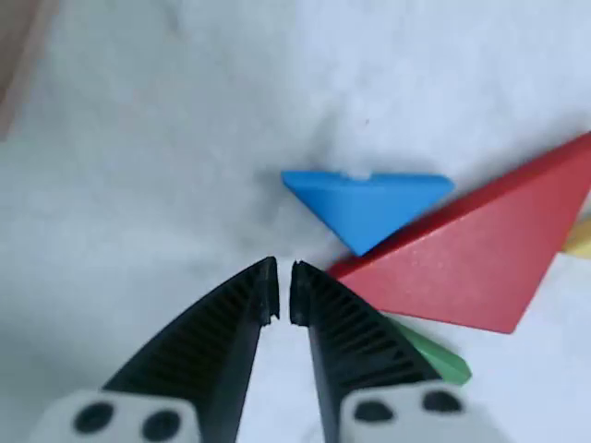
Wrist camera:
Q1. Distance, the spot at pixel (13, 70) to the light blue triangle seen at (365, 203)? Measure in inches. Reply in plain English.
A1. The Euclidean distance from the spot at pixel (13, 70) to the light blue triangle seen at (365, 203) measures 4 inches.

Q2. What's the distance to the red triangle seen at (471, 268) from the camera position? Measure in inches. Reply in plain English.
A2. From the viewpoint of this photo, the red triangle seen at (471, 268) is 5 inches away.

Q3. Tell me how far into the scene the light blue triangle seen at (365, 203) sits, measured from the camera. Measure in inches. Reply in plain English.
A3. Along the camera's viewing axis, the light blue triangle seen at (365, 203) is 5 inches out.

